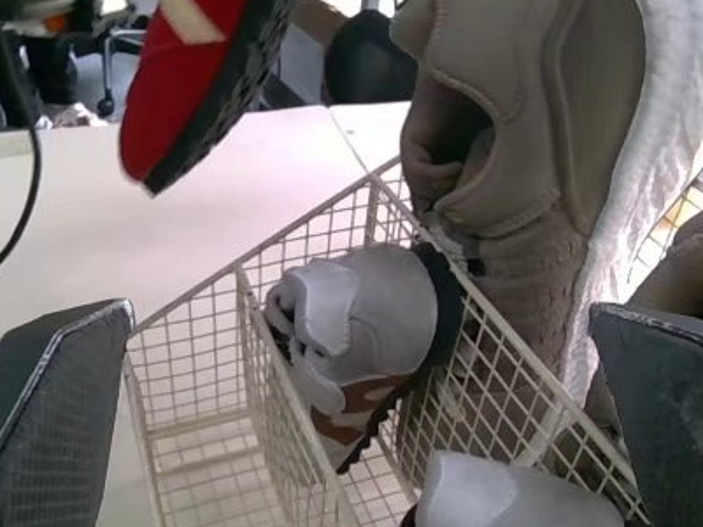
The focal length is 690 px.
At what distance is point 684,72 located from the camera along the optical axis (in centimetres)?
22.0

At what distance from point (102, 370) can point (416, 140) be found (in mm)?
211

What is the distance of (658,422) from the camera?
8.6 centimetres

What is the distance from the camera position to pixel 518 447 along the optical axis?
11.56 inches

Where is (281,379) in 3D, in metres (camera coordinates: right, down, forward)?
(-0.030, 0.048, 0.283)

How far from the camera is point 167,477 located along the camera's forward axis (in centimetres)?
40.0

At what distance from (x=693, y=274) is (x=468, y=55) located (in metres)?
0.101

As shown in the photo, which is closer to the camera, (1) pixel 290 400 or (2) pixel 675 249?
(2) pixel 675 249

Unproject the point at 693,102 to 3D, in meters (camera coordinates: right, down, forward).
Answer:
(0.109, -0.052, 0.226)

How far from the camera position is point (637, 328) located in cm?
9.1

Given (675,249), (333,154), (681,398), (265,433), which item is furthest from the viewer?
(333,154)

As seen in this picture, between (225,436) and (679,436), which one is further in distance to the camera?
(225,436)

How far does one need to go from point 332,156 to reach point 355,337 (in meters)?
0.484

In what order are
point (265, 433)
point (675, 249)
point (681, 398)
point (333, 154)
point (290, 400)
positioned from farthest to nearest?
1. point (333, 154)
2. point (265, 433)
3. point (290, 400)
4. point (675, 249)
5. point (681, 398)

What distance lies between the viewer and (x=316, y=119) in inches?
30.89

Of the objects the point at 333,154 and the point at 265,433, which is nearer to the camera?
the point at 265,433

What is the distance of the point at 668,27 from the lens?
0.215 meters

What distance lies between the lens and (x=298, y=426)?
0.282 meters

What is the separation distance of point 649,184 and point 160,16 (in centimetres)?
17.3

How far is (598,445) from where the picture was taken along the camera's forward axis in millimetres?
208

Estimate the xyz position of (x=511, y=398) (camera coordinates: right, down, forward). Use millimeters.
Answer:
(61, 52, 266)

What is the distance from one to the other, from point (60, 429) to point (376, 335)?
192 mm

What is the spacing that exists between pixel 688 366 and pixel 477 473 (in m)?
0.122
